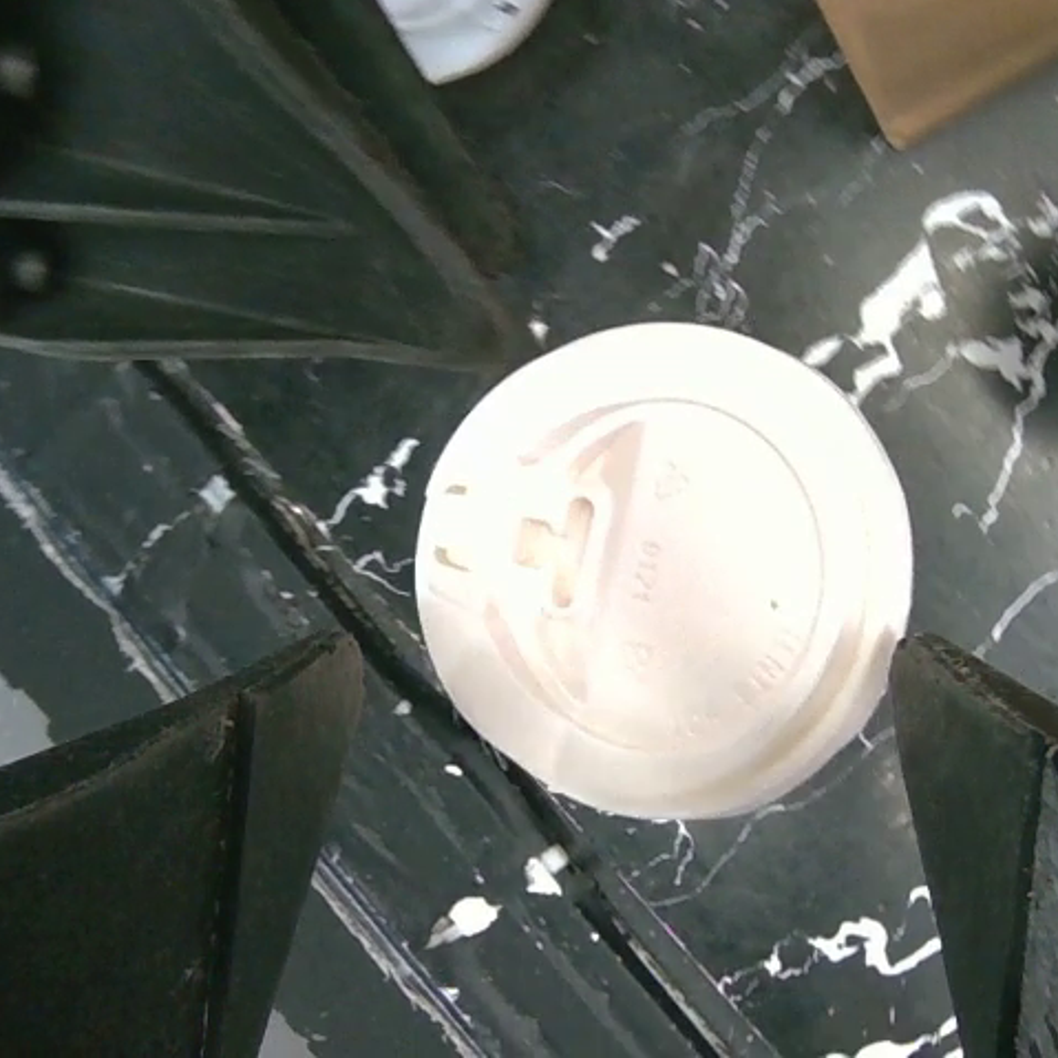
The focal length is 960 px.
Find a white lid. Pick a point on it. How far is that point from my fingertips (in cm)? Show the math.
Where the fingertips would meet: at (618, 651), depth ≈ 14.9 cm
White lid: at (663, 559), depth ≈ 14.9 cm
Ahead = object depth - fingertip depth = 14.9 - 14.9 = 0.0 cm
Right of the fingertips ≈ 0.7 cm
Down from the fingertips ≈ -1.4 cm
Total distance = sqrt(ahead^2 + right^2 + down^2) = sqrt(0.0^2 + 0.7^2 + (-1.4)^2) = 1.6 cm
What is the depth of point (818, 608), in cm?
14.4
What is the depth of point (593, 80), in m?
0.271
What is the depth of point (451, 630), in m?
0.159
